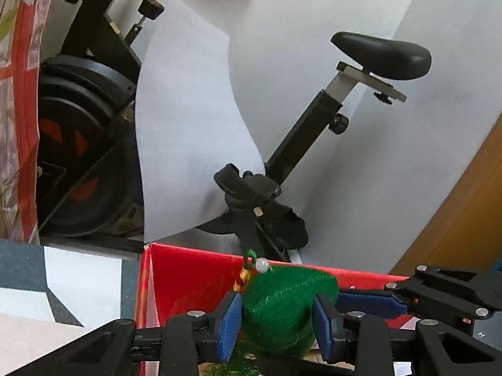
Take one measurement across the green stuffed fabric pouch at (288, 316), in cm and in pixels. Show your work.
Real size ≈ 4.3 cm
Endpoints: (285, 353), (293, 266)
Size in pixels = √((293 − 285)² + (353 − 266)²) = 87 px
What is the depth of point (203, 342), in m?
0.095
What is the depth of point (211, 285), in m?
0.239
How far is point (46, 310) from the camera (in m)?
0.257
